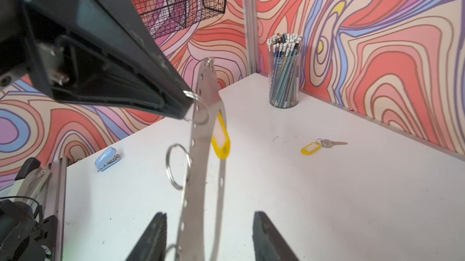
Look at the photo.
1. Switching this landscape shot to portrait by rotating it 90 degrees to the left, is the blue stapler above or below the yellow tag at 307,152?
below
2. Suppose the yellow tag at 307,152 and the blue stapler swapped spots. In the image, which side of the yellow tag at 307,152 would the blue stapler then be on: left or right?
right
